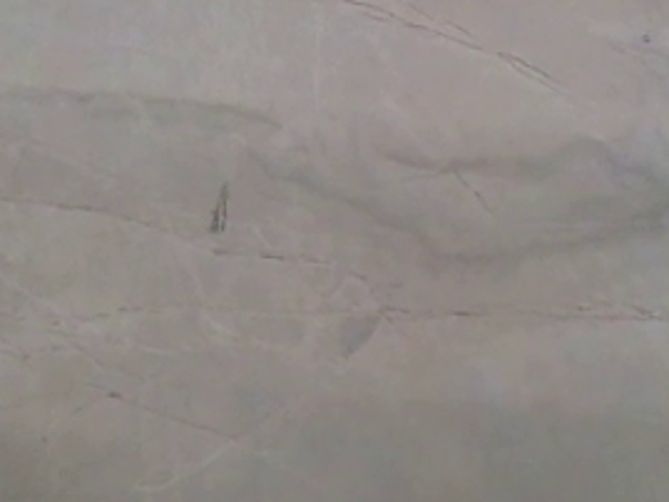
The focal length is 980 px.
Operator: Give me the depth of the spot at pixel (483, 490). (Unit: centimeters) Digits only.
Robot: 16.5
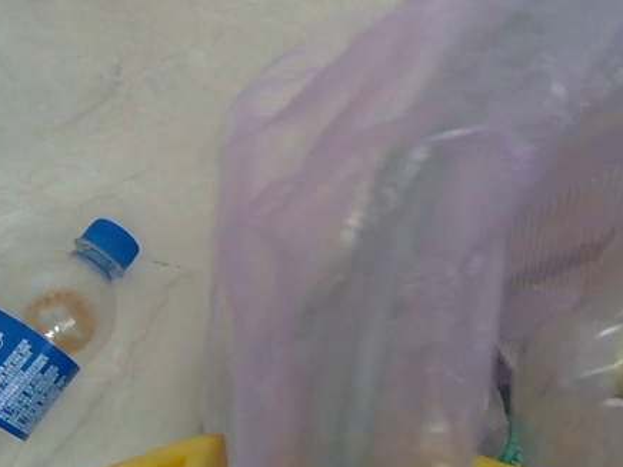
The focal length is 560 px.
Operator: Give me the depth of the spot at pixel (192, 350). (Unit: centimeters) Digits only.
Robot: 32.7
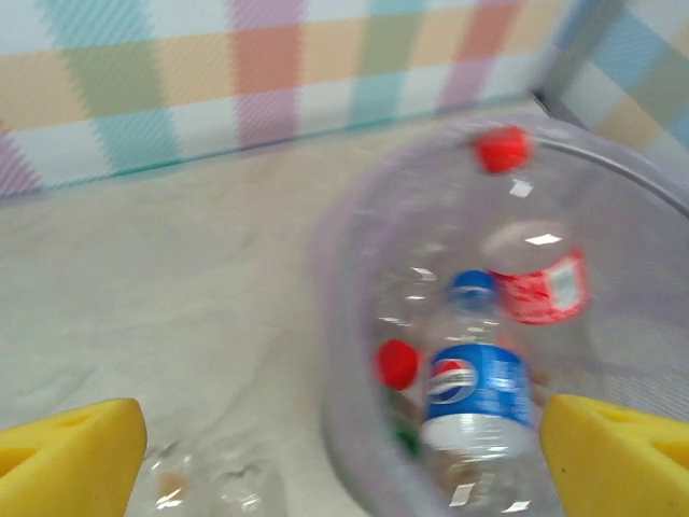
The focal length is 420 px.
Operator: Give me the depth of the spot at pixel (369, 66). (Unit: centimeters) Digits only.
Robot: 60.2
